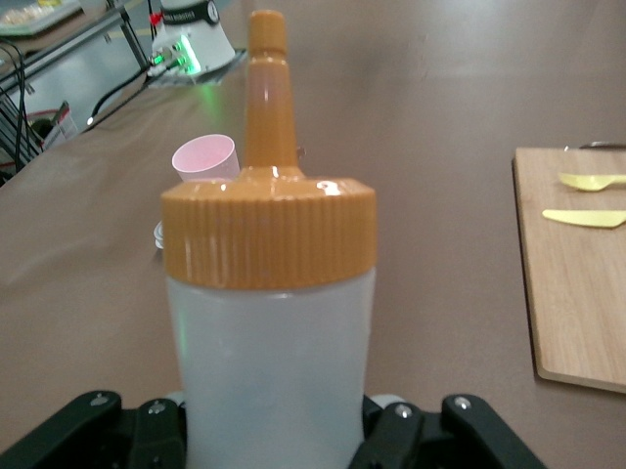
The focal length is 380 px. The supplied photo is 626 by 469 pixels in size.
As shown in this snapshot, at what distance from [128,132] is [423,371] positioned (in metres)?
0.732

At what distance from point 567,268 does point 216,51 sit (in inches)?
33.98

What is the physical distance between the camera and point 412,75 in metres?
0.755

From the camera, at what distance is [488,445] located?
0.315 feet

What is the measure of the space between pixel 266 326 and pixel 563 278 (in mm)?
399

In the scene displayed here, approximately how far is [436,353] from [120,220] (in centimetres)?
49.4

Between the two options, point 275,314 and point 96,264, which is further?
point 96,264

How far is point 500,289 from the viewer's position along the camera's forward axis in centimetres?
40.1

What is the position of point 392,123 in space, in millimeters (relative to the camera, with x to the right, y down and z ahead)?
(132, -193, 648)

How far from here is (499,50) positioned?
77.0 cm

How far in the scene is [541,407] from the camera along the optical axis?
319mm

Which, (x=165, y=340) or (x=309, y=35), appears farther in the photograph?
(x=309, y=35)

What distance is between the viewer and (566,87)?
25.14 inches

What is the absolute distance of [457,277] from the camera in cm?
41.9

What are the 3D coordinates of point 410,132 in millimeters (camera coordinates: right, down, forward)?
(156, -171, 622)

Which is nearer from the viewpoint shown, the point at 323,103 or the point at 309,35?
the point at 323,103

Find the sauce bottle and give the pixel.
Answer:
(269, 371)

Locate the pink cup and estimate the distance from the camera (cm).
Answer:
(205,157), 46.0 cm

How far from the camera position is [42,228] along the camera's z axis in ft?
1.978
